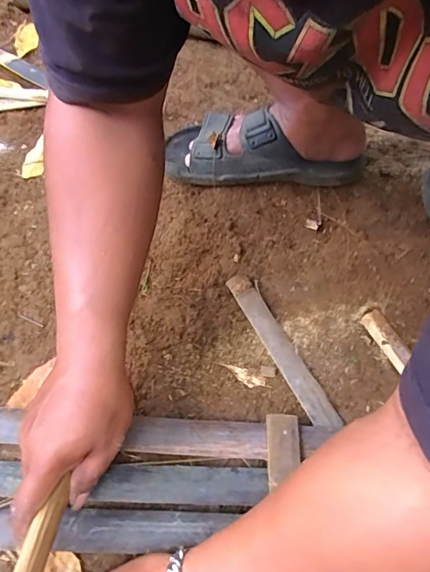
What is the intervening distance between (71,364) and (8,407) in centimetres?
13.8

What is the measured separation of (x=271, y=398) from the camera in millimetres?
473

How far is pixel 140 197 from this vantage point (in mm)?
375

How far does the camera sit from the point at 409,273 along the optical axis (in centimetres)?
55.9

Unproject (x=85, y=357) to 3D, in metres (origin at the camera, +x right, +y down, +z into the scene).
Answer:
(-0.101, 0.056, 0.357)

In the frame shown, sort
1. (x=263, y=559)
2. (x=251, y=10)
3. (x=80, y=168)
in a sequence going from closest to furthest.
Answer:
(x=251, y=10)
(x=263, y=559)
(x=80, y=168)

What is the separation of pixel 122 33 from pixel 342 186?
1.364 feet

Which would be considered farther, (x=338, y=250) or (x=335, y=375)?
(x=338, y=250)

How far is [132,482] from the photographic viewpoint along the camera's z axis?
1.327ft

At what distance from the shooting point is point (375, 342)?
19.71 inches

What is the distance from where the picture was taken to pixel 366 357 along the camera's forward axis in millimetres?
496

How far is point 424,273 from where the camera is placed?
1.836ft

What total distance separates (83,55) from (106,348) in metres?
0.213

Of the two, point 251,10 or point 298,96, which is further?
point 298,96

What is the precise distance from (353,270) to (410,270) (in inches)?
2.81

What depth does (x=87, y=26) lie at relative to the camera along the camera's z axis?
0.936 ft

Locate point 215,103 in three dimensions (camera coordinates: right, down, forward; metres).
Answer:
(0.000, -0.296, 0.736)

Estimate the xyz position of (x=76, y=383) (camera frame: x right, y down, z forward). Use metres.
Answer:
(-0.108, 0.076, 0.353)

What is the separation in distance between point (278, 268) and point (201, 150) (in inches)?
7.45

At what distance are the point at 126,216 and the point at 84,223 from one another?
0.033 meters

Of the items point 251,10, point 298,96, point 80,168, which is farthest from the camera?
point 298,96

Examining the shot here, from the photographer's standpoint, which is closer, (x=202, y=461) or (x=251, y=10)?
(x=251, y=10)

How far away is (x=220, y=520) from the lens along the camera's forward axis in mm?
386
